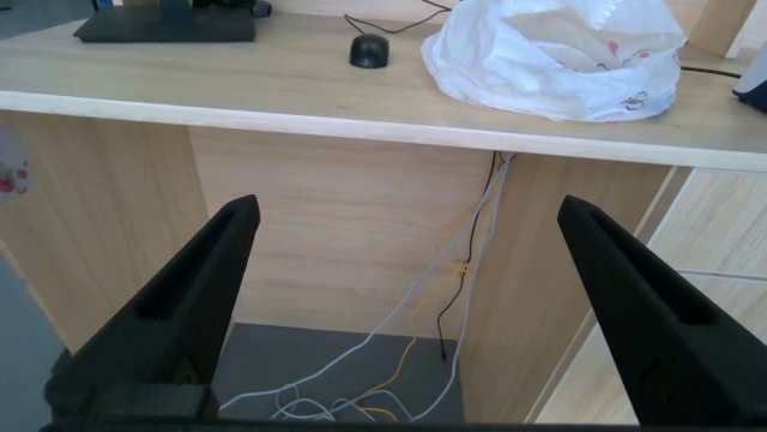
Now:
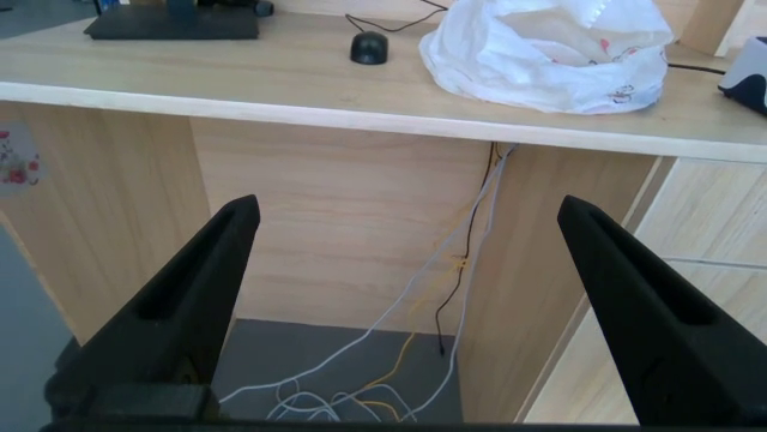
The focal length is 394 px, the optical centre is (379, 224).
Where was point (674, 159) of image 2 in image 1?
[690, 169]
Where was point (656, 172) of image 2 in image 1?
[670, 182]
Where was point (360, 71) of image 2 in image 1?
[359, 75]
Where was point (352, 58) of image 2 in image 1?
[352, 61]
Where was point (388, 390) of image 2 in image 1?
[390, 396]
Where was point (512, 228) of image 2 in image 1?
[516, 234]
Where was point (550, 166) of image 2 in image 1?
[556, 171]
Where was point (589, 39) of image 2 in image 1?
[597, 40]
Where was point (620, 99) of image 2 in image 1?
[632, 105]
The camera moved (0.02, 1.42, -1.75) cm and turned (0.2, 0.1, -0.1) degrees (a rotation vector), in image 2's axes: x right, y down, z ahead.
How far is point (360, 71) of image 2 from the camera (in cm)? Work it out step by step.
Same point in image 1: (359, 75)
Lens distortion: small
With the camera's turn undone = (359, 75) rotated by (-0.2, -0.1, 0.1) degrees = (359, 77)
Shift in y = 77 − 71 = 6 px, too small to triangulate
Estimated depth ≈ 47.7 cm
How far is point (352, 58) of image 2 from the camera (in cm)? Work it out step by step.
Same point in image 1: (352, 61)
Lens distortion: small
With the camera's turn undone = (352, 61) rotated by (-0.2, -0.1, 0.1) degrees = (352, 63)
Shift in y = 63 − 58 = 5 px, too small to triangulate
Estimated depth ≈ 50.6 cm
